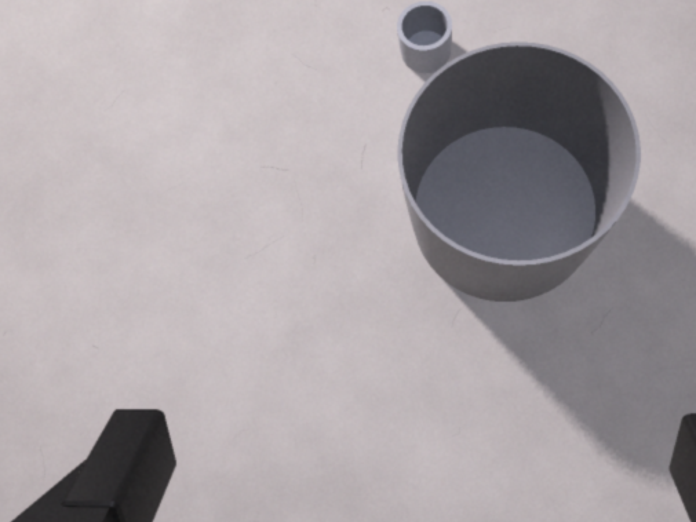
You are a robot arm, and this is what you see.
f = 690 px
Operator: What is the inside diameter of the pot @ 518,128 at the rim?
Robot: 0.102 m
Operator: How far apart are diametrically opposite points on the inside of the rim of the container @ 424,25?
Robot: 0.025 m
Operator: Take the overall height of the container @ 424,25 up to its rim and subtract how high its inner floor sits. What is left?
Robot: 0.023 m
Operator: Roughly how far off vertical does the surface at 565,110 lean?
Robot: 2 deg
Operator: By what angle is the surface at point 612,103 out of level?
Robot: 89 deg
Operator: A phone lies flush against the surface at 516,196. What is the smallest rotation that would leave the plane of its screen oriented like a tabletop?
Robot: 0 deg
